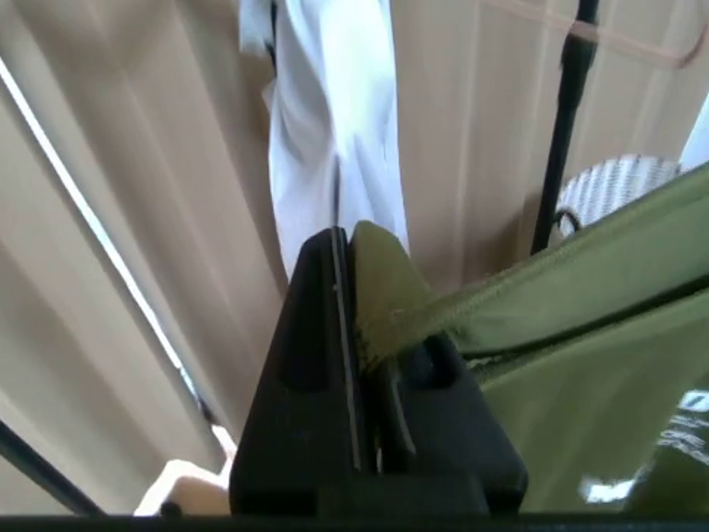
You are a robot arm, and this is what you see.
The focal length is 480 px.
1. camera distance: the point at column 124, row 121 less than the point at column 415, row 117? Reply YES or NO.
YES
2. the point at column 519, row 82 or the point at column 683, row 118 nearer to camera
The point at column 519, row 82, I think.
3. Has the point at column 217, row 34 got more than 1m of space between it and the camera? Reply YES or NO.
NO
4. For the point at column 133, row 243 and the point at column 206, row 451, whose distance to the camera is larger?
The point at column 206, row 451, it's more distant.
